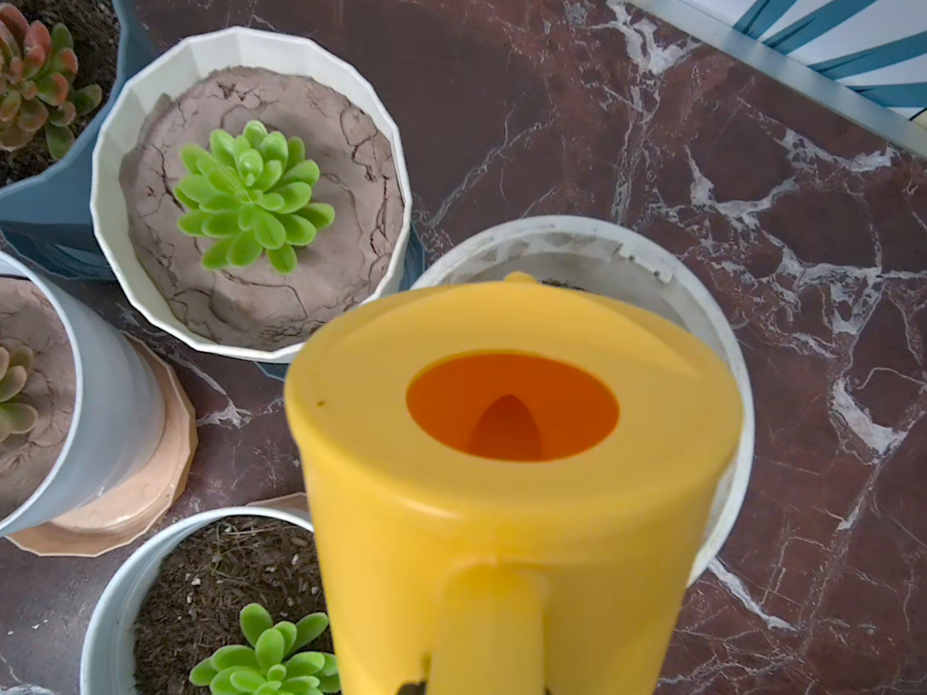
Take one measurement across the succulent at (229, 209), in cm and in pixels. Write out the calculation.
Physical size ≈ 6.3 cm
Edges: (179, 227), (318, 178)
Apparent size = sqrt((318 - 179)^2 + (227 - 178)^2) = 147 px
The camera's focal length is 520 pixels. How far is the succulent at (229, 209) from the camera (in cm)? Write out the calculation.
Distance = focal length * physical size / apparent size = 520 * 6.3 / 147 = 22.3 cm
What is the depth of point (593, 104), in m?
0.372
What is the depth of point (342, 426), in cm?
8.8
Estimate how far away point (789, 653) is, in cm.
37.4
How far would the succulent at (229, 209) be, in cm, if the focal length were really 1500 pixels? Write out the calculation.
Distance = focal length * physical size / apparent size = 1500 * 6.3 / 147 = 64.3 cm
